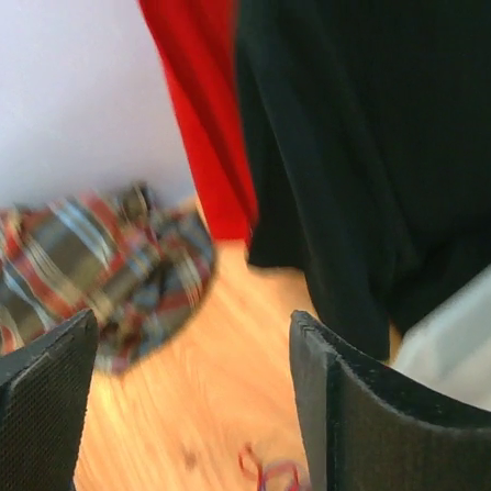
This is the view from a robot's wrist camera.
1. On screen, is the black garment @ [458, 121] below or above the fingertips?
above
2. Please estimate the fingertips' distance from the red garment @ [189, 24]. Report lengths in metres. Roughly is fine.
roughly 0.24 metres
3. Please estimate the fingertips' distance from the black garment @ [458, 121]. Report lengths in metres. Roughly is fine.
roughly 0.24 metres
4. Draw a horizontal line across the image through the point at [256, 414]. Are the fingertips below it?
no
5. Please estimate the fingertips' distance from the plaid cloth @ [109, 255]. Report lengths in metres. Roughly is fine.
roughly 0.40 metres
